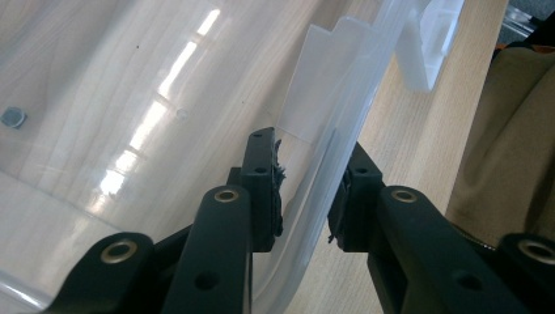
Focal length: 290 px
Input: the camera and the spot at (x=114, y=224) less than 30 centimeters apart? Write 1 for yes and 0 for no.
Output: 1
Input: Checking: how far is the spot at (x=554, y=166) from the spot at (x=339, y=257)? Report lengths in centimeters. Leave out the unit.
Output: 16.9
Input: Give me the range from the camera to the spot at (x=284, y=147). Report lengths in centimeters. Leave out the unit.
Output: 17.0
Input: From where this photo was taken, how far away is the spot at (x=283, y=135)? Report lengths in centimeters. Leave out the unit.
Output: 17.0
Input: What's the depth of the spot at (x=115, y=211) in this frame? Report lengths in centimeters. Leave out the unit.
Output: 15.3
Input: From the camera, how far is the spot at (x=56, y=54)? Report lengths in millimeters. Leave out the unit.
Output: 169
